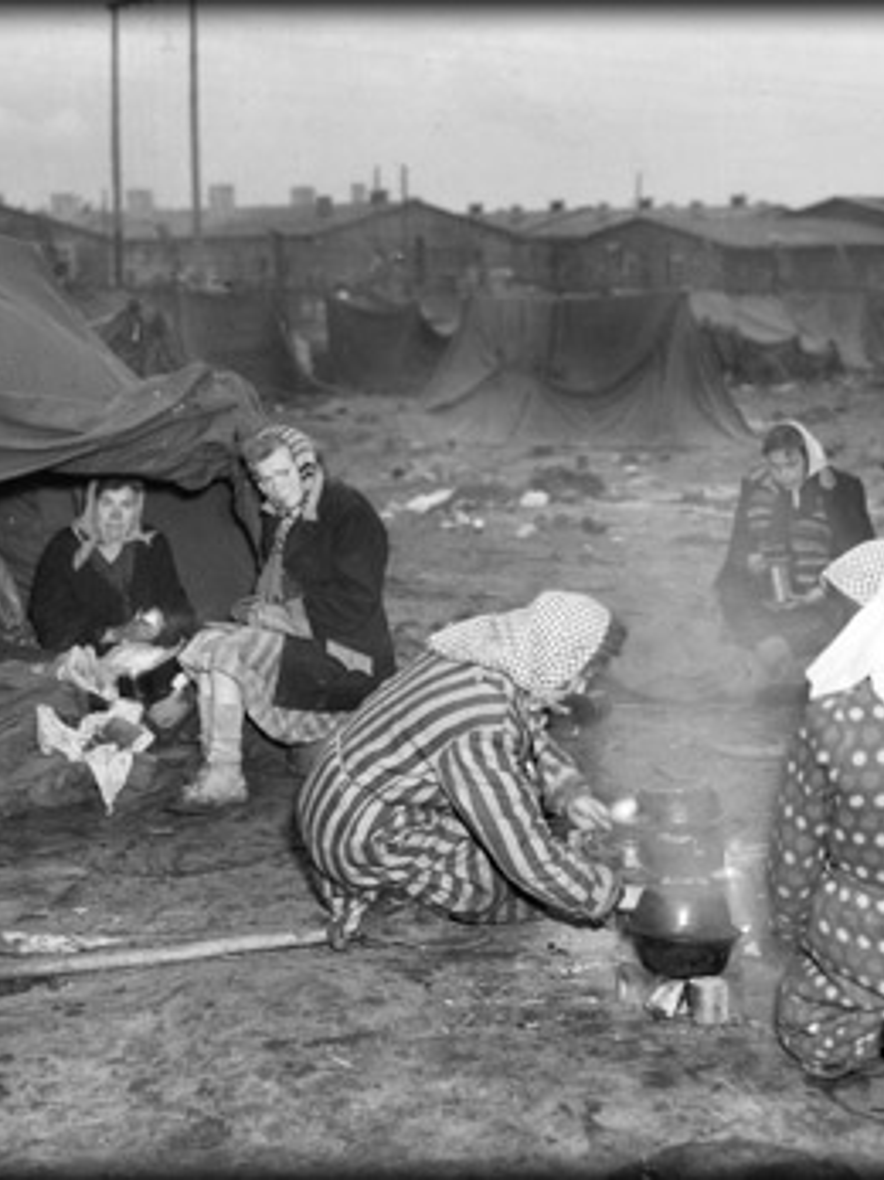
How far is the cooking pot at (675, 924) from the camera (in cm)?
412.5
